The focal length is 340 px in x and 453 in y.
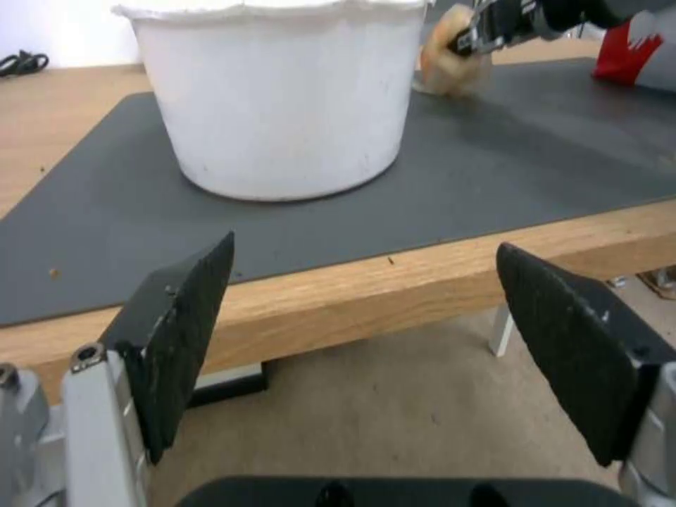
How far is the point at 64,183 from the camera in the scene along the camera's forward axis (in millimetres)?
267

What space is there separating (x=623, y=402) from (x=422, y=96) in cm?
40.1

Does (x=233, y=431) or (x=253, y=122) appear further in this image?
(x=233, y=431)

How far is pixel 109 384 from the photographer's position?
70 millimetres

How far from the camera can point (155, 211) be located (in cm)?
23.3

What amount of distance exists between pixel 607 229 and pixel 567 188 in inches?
1.72

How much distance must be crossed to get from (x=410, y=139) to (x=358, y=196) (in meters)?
0.11

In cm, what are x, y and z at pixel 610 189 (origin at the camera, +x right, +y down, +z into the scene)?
(20.3, -3.6, 25.2)

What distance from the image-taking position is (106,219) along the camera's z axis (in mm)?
226

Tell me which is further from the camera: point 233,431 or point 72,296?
point 233,431

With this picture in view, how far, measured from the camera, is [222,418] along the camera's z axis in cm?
102.1

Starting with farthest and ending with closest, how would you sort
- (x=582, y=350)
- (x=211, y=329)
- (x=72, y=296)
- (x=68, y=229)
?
(x=68, y=229) → (x=72, y=296) → (x=211, y=329) → (x=582, y=350)

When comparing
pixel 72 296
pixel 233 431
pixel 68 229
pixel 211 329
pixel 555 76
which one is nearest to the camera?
pixel 211 329

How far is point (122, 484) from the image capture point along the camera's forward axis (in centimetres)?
5.7

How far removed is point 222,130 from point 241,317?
0.09 metres

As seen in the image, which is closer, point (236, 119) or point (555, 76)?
point (236, 119)

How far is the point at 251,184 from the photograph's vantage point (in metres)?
0.23

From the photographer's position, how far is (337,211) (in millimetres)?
231

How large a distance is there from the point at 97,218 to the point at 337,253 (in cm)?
16.5

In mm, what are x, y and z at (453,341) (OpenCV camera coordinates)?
(417, 236, 1226)

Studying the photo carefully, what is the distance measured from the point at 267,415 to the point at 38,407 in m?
1.02

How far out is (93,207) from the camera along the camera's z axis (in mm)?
239

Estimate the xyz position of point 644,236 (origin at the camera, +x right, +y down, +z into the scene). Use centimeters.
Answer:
(19.5, -0.8, 21.6)
